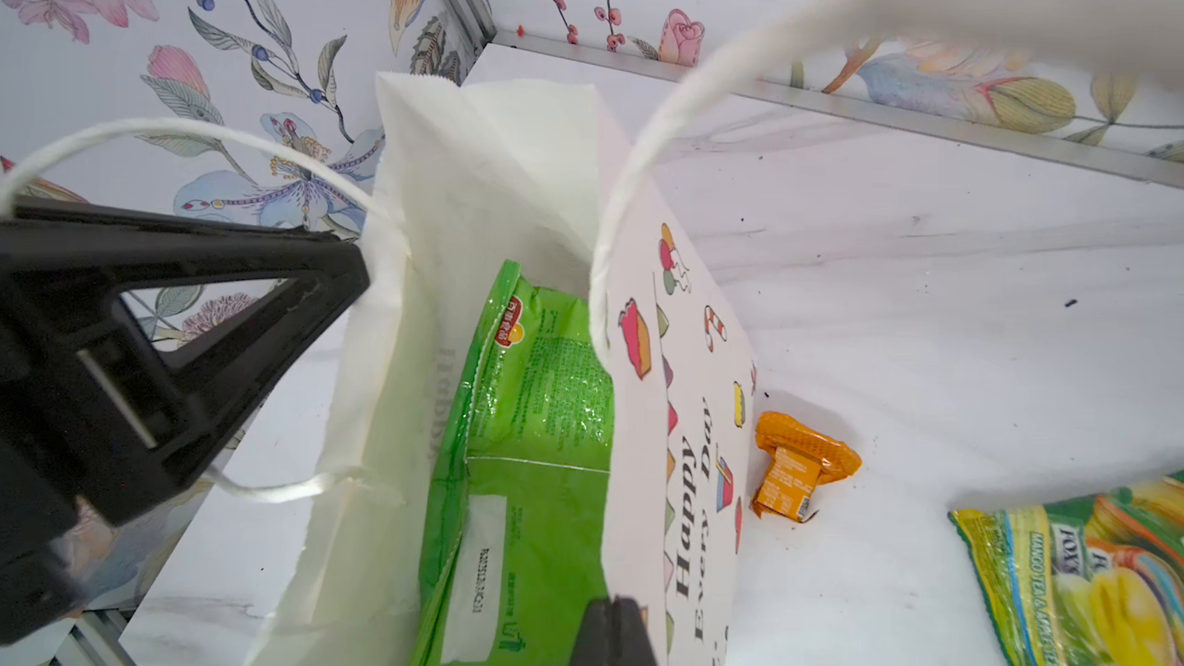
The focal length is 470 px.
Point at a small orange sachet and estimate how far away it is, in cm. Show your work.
Pixel: (813, 460)
Opposite edges: (774, 513), (815, 432)
Size in the image = sqrt((815 - 774)^2 + (513 - 432)^2) = 91 px
Real size: about 6.0 cm
Depth = focal length * real size / size in the image = 470 * 6.0 / 91 = 31.0 cm
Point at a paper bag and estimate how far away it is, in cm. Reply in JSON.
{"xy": [501, 160], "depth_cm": 16.4}
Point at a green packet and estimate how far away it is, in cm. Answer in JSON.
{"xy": [1139, 588], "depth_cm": 26.1}
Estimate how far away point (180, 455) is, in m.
0.115
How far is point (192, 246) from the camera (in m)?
0.112
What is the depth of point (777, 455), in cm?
33.7
